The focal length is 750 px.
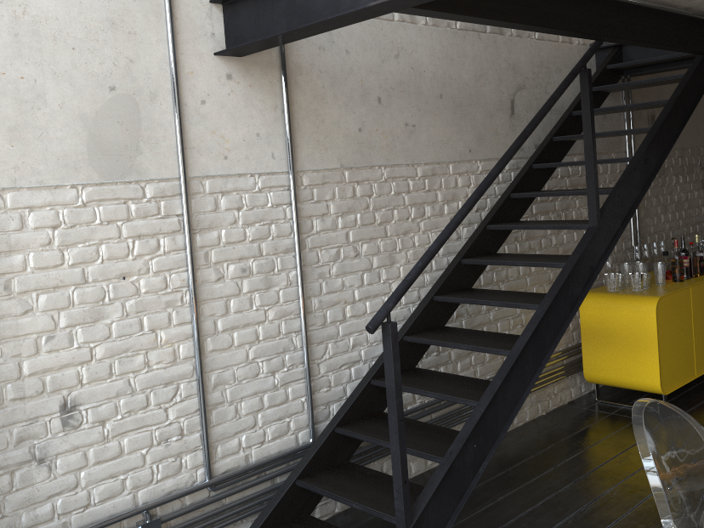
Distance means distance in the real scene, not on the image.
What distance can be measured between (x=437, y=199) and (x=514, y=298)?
88cm

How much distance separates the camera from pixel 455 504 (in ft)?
10.0

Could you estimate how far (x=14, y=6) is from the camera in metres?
2.73

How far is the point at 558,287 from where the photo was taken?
350 centimetres

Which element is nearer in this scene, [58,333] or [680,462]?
[680,462]

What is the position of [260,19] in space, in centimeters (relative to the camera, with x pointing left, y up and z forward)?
(38, 103, 311)

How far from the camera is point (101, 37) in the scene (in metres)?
2.95

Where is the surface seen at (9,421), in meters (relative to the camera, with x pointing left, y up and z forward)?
(1.23, -0.56, 2.80)

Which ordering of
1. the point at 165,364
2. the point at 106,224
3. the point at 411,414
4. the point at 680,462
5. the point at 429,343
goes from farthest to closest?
the point at 411,414 → the point at 429,343 → the point at 165,364 → the point at 106,224 → the point at 680,462

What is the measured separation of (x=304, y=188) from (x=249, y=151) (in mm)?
362

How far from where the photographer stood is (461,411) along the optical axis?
14.8 feet

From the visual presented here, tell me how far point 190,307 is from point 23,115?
1024mm

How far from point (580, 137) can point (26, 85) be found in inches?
124

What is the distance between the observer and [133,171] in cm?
306

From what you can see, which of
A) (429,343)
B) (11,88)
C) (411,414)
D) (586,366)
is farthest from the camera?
(586,366)

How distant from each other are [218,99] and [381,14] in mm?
956

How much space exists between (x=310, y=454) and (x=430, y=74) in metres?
2.17

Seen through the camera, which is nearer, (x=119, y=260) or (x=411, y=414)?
(x=119, y=260)

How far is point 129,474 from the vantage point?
312 cm

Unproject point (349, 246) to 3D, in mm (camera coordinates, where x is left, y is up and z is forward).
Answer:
(10, 89, 3868)

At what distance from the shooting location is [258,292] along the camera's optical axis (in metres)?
3.50

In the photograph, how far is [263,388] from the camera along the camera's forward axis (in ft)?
11.6

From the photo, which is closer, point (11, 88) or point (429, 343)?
point (11, 88)
